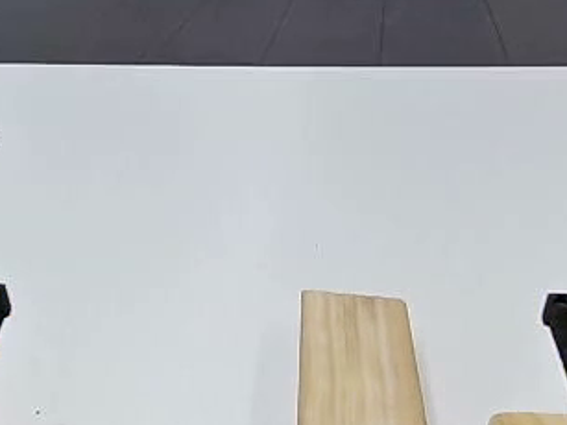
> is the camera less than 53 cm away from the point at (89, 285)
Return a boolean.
True
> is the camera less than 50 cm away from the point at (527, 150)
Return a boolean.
True
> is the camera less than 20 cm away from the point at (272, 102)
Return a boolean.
False
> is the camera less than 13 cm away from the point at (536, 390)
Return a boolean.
False
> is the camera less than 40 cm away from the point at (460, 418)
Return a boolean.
True
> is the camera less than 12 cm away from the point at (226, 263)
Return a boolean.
False
